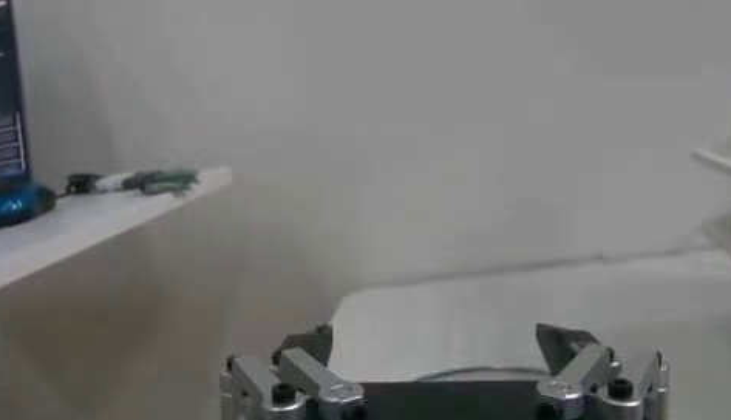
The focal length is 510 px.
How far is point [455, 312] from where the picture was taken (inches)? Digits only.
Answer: 23.4
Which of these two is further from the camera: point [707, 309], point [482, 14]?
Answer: point [482, 14]
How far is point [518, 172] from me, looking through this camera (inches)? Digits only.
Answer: 25.5
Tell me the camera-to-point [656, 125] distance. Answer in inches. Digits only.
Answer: 23.5
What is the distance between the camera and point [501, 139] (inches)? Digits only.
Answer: 25.3
